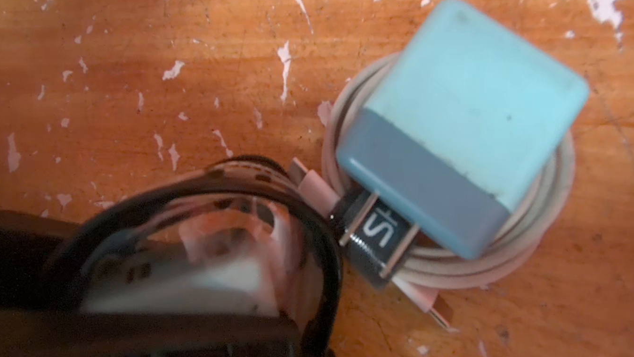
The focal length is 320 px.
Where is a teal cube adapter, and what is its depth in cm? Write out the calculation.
Pixel: (456, 132)
Edges: (384, 76), (535, 177)
Apparent size = √((535 - 384)² + (177 - 76)²) = 182 px
Physical size ≈ 3.9 cm
Distance = focal length · physical size / apparent size = 320 · 3.9 / 182 = 6.9 cm
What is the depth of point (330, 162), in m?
0.10
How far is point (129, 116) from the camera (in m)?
0.14
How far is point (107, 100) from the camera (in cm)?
14.8
